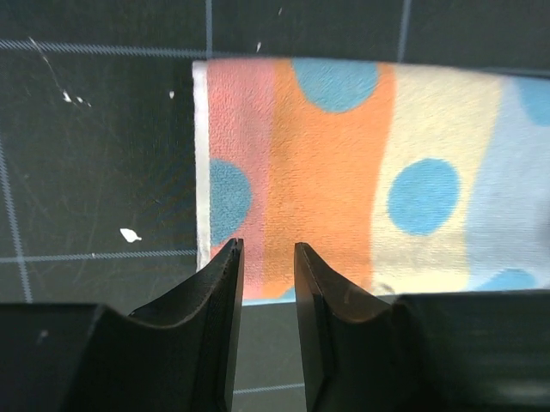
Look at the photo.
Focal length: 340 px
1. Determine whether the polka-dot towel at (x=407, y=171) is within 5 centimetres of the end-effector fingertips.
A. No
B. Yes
A. No
